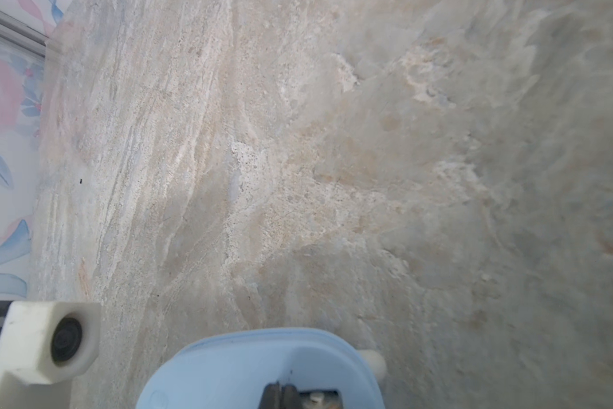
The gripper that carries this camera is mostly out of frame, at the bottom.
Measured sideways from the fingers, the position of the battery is 0.4 in right.
